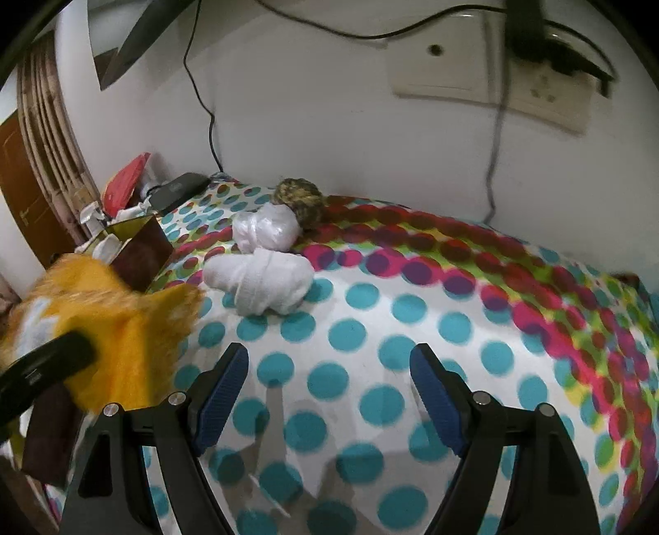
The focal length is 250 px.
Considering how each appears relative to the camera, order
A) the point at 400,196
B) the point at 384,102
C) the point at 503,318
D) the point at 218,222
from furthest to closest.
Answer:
the point at 218,222 → the point at 400,196 → the point at 384,102 → the point at 503,318

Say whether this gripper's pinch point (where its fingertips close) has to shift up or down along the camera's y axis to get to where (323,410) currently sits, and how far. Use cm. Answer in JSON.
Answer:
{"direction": "down", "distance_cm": 3.6}

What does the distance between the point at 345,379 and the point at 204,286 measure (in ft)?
0.506

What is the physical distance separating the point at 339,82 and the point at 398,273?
0.616 feet

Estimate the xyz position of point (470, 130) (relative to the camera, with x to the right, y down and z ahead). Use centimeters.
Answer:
(11.8, -12.4, 16.0)

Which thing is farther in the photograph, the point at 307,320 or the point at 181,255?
the point at 181,255

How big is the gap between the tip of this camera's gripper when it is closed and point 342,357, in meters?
0.023

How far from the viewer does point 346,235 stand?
0.756 feet

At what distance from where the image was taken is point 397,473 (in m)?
0.095

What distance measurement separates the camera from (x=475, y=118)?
0.490 ft

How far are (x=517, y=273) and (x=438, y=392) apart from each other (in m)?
0.147

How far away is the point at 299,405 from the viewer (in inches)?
5.15

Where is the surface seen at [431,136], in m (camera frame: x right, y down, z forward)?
(0.091, -0.126, 0.185)

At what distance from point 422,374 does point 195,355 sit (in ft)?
0.509

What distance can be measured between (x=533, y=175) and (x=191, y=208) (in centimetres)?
44.0

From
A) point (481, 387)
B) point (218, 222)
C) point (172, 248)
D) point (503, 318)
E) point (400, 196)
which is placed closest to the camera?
point (481, 387)

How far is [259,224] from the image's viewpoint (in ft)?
0.644

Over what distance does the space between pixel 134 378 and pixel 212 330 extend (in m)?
0.095

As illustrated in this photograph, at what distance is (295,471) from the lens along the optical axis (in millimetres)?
103

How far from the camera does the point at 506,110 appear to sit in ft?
0.417

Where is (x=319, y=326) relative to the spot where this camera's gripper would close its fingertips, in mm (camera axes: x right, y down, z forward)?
(-7, -5, 38)

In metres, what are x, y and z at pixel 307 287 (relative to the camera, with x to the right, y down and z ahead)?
(-0.014, 0.005, 0.167)

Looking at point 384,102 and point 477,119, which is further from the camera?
point 384,102

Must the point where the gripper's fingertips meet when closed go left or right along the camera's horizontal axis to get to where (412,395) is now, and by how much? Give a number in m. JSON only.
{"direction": "right", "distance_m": 0.045}

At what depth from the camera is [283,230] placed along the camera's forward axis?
19.5cm

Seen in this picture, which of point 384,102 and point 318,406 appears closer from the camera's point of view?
point 318,406

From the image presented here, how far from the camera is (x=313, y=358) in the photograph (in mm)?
151
